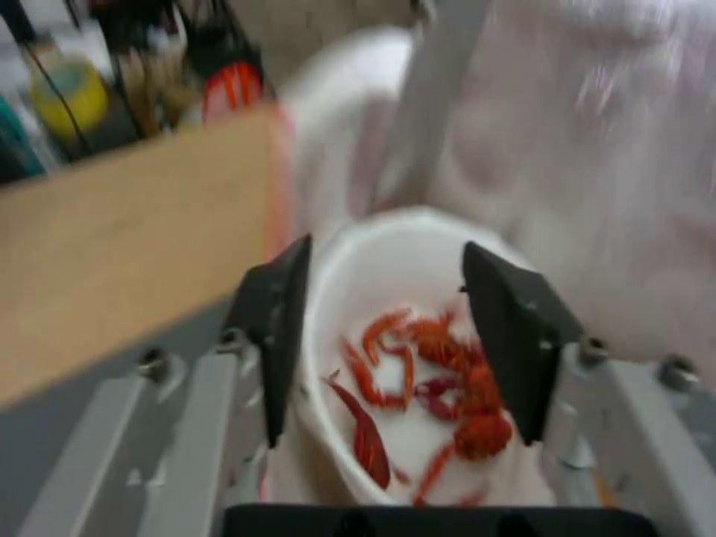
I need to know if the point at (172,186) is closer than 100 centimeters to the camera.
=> yes
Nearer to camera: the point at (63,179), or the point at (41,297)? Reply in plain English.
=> Of the point at (63,179) and the point at (41,297), the camera is closer to the point at (41,297).
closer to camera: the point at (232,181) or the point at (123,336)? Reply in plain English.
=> The nearer to the camera, of the point at (232,181) and the point at (123,336), is the point at (123,336).
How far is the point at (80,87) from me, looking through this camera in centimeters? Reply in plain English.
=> From where the picture was taken, the point at (80,87) is about 68.1 centimeters away.
